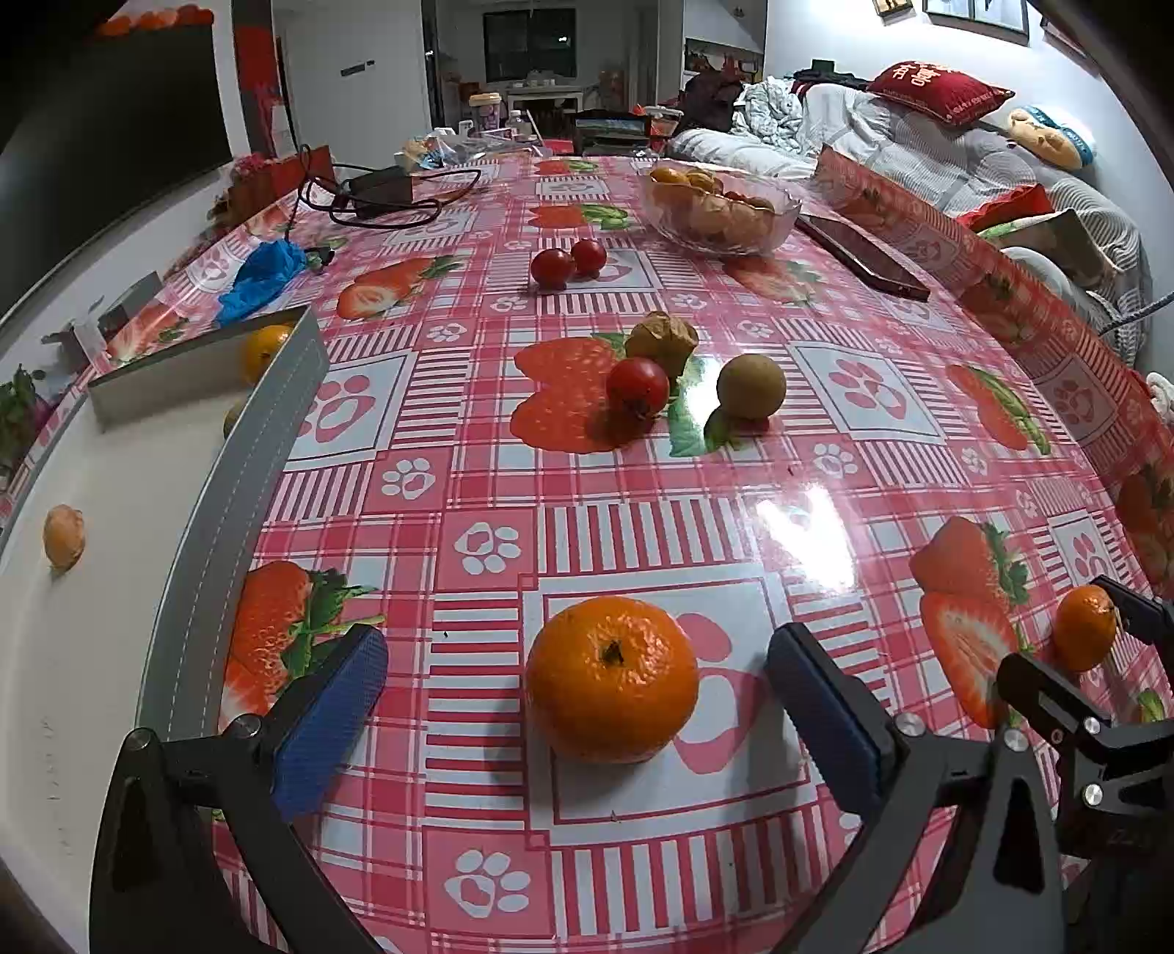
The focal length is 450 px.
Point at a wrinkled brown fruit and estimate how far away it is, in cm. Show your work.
Pixel: (662, 342)
Edges: (636, 325), (687, 360)
Span in the image = sqrt((687 - 636)^2 + (360 - 325)^2) = 62 px
Real span: about 2.4 cm
Depth = focal length * real span / span in the image = 450 * 2.4 / 62 = 17.4 cm
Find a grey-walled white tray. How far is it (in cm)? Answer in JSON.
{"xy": [241, 484], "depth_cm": 12.0}
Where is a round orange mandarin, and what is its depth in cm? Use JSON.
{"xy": [611, 679], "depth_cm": 7.9}
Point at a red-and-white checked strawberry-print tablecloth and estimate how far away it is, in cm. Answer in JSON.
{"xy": [660, 484], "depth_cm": 14.4}
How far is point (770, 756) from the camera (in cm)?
9.1
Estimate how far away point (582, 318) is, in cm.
20.9
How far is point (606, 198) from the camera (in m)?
0.362
